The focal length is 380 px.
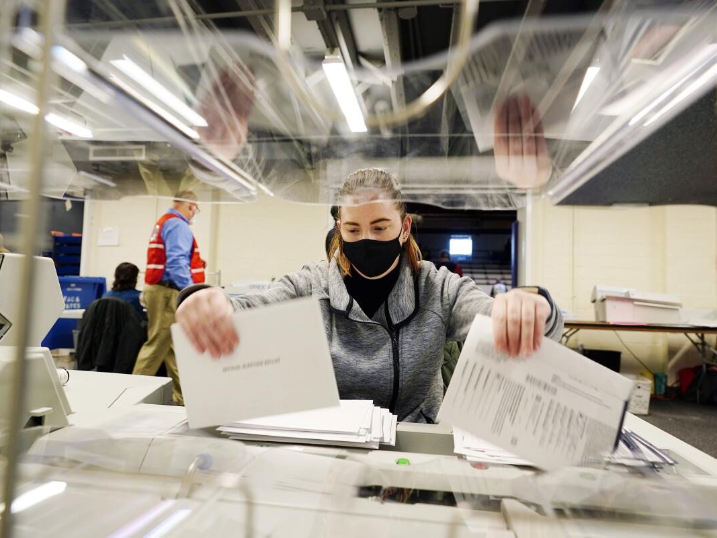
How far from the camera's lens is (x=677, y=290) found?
3578mm

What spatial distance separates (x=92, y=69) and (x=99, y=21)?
0.19m

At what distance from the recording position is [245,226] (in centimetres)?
215

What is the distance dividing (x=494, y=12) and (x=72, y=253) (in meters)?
1.37

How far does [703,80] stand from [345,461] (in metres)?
0.71

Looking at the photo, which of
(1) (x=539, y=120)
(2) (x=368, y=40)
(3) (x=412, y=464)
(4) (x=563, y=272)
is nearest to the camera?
(3) (x=412, y=464)

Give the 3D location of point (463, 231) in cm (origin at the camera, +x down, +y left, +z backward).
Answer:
(-9, -24, -85)

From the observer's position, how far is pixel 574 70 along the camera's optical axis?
68 cm

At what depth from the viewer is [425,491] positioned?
0.45m

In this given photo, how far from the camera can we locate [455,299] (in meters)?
1.02

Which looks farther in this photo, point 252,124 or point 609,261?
point 609,261

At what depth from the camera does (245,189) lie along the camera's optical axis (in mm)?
773

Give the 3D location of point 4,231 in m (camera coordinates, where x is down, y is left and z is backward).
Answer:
(-0.04, 0.35, -0.38)

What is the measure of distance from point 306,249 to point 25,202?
3.08ft

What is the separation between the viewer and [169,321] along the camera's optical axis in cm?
165

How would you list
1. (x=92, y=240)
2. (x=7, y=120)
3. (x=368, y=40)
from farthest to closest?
(x=368, y=40)
(x=92, y=240)
(x=7, y=120)

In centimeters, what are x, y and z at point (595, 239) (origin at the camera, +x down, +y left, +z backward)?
(-21, -167, -265)

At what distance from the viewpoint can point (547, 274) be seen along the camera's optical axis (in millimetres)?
2512

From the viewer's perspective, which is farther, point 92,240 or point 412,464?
point 92,240

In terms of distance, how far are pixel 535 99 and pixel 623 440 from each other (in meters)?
0.59

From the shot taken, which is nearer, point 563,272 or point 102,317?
point 102,317

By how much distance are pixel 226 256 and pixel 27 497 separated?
8.05 ft

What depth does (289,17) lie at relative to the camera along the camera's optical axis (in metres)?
0.56
